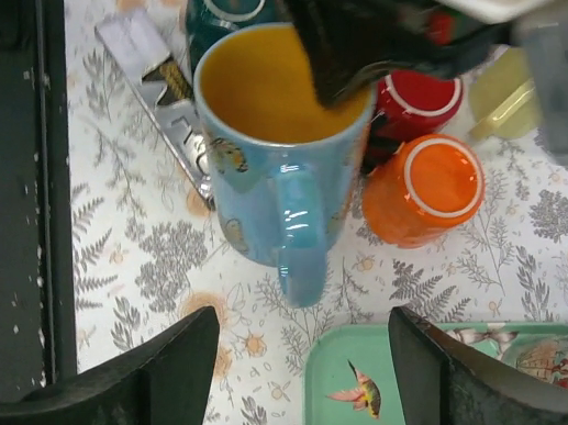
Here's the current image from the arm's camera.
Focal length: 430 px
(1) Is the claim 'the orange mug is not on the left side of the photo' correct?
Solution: Yes.
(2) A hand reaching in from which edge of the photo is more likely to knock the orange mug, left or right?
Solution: Right.
